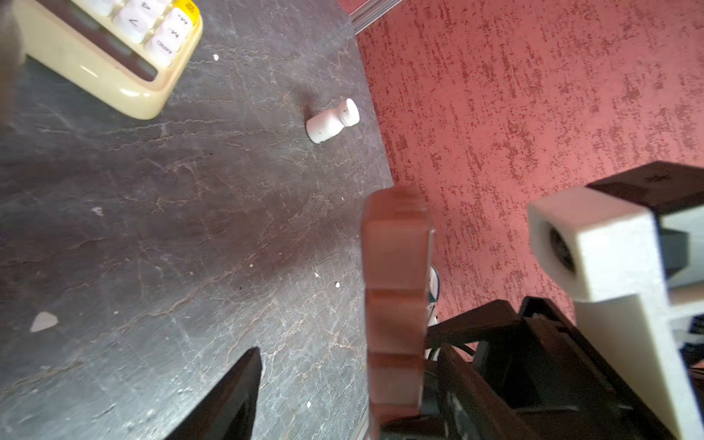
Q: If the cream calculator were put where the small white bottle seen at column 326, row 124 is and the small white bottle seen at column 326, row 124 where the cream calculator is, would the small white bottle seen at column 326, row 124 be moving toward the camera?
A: yes
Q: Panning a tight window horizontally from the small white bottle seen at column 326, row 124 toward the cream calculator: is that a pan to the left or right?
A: left
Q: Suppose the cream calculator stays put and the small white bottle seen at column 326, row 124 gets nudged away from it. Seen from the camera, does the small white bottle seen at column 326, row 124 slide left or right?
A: right
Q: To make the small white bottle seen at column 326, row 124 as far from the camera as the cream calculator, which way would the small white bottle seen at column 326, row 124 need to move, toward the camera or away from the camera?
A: toward the camera
